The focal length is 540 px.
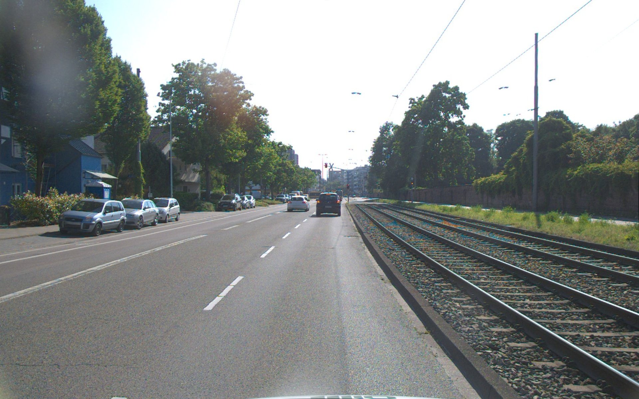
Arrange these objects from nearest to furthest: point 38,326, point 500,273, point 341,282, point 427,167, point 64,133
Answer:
point 38,326
point 341,282
point 500,273
point 64,133
point 427,167

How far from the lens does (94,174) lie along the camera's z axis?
34712 millimetres

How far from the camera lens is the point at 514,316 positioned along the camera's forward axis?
6.75m

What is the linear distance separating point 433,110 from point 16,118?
57.3 meters

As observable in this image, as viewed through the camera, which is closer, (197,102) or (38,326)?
(38,326)

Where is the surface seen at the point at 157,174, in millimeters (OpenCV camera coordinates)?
(-15643, -1992, 50194)

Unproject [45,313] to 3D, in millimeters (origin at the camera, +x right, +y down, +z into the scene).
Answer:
(-3608, 1447, 6943)

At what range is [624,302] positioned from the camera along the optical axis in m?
7.83

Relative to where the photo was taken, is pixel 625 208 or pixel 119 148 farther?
pixel 119 148

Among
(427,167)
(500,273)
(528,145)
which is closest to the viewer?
(500,273)

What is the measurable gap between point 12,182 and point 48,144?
11.8 feet

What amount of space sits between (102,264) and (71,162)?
83.2ft

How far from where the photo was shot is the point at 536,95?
37017 mm

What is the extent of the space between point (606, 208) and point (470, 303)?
985 inches

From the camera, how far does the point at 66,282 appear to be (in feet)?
30.4

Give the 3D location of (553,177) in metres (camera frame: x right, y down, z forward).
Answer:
(14.73, -1.18, 34.62)

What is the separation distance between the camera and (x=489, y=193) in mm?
47851

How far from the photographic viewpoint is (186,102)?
184 ft

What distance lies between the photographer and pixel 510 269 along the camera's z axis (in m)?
11.3

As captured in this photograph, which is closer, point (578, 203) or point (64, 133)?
point (64, 133)

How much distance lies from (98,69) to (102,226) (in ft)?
32.9

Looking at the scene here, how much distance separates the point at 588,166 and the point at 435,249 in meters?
19.5

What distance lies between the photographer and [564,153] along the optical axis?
35.3m
